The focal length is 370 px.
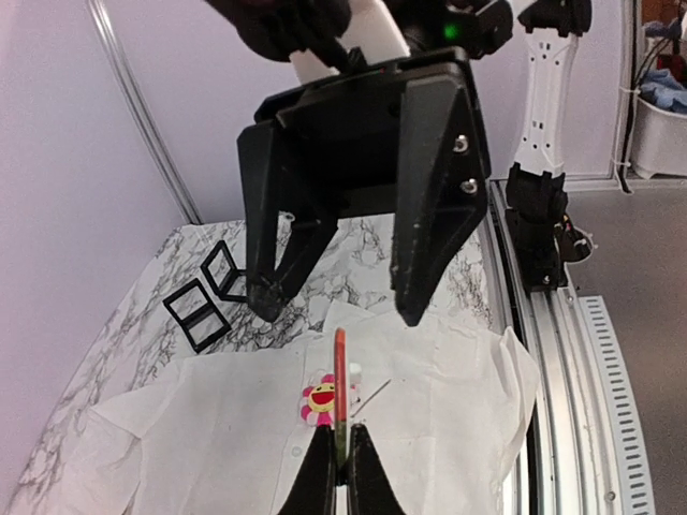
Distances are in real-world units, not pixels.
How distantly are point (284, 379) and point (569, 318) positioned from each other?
1.262 feet

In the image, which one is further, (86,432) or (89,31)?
(89,31)

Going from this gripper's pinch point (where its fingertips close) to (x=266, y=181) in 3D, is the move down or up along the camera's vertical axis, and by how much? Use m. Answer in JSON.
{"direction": "up", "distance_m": 0.079}

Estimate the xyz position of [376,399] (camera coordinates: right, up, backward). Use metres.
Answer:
(0.040, -0.165, -0.384)

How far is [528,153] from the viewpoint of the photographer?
43.5cm

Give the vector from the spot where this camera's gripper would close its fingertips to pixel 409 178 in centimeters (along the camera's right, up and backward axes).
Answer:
(2.0, 7.5, -1.4)

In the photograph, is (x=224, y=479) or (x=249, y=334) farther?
(x=249, y=334)

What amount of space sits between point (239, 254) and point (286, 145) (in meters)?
0.58

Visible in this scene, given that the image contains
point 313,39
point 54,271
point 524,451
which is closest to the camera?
point 313,39

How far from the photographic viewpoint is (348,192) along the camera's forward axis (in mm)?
173

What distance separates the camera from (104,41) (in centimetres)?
61.3

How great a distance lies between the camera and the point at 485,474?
0.28 metres

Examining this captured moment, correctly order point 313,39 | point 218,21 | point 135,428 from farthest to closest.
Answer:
point 218,21
point 135,428
point 313,39

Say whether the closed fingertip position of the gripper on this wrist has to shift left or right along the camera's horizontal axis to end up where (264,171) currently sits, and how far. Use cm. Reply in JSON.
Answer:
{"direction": "left", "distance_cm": 2.9}

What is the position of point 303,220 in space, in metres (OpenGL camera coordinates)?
(-0.018, 0.015, -0.172)

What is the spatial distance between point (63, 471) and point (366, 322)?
526 millimetres

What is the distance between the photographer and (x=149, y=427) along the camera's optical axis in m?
0.42

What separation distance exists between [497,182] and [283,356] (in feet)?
1.76

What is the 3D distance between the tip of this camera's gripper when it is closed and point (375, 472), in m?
0.03

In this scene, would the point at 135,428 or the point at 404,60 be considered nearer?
the point at 404,60

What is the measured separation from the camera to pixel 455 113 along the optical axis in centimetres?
10.8

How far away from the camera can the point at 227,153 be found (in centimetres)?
78.8

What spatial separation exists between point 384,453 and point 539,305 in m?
0.29

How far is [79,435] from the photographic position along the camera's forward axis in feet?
1.41

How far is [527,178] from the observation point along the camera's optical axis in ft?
1.47

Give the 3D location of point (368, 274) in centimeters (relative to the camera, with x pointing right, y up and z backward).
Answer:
(4.4, -3.5, -57.0)

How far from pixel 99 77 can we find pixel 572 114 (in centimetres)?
98.1
